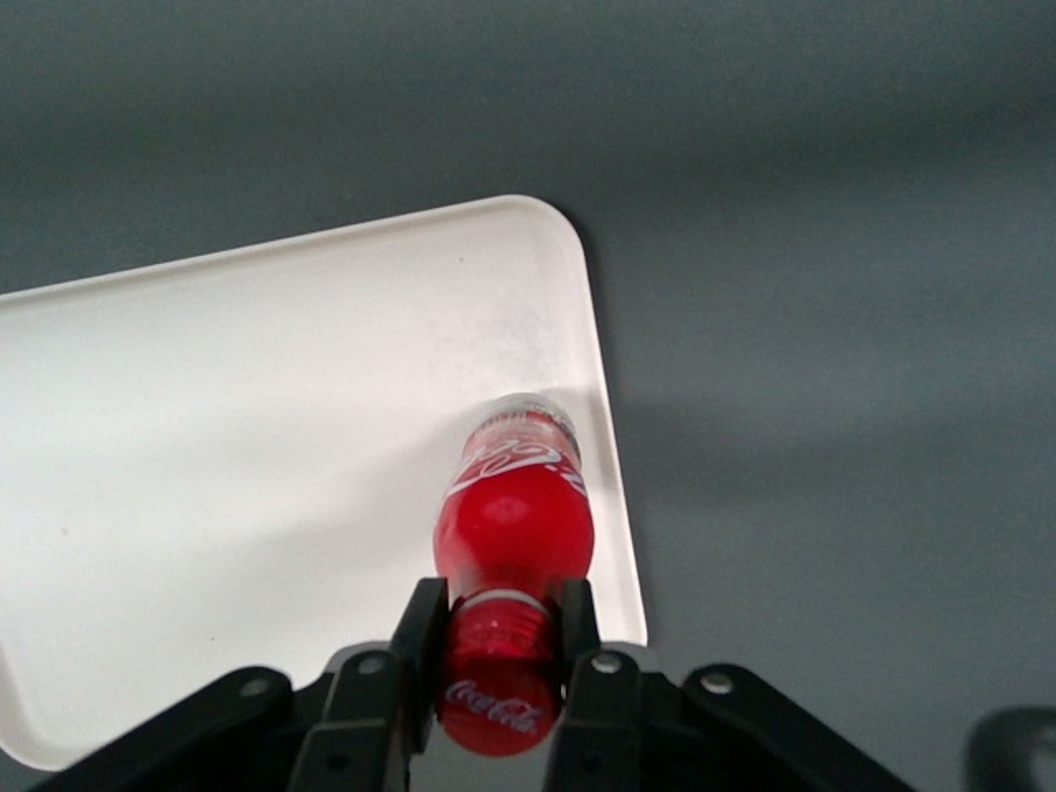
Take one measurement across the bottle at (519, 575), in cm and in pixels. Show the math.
Physical size ≈ 3.9 cm
Opposite edges: (441, 575), (584, 575)
Size in pixels = 584 - 441 = 143 px
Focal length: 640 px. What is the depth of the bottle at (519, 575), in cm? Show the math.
Distance = focal length × physical size / size in pixels = 640 × 3.9 / 143 = 17.5 cm
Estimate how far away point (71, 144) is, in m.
0.308
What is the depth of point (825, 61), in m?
0.293
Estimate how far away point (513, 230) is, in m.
0.308
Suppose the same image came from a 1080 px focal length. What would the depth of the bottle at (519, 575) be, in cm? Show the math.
Distance = focal length × physical size / size in pixels = 1080 × 3.9 / 143 = 29.5 cm
